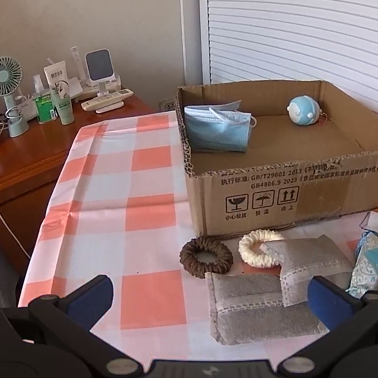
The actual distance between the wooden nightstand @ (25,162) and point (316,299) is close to 621mm.
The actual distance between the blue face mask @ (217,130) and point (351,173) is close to 169mm.
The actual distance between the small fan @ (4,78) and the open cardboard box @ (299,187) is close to 730mm.
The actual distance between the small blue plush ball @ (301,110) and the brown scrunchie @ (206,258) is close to 279mm.
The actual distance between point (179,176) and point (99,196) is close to 103mm.
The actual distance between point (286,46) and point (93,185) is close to 609mm.
